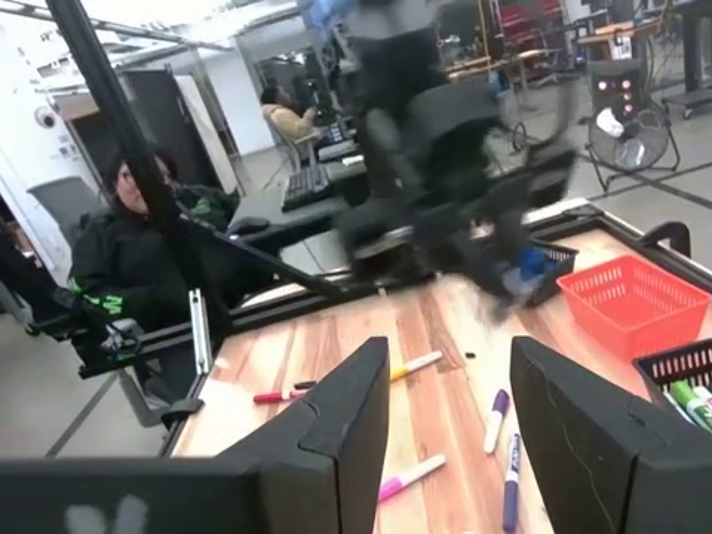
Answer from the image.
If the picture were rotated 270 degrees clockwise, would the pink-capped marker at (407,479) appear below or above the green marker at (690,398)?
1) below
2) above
1)
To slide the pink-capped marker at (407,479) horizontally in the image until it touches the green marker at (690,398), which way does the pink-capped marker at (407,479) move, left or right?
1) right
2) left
1)
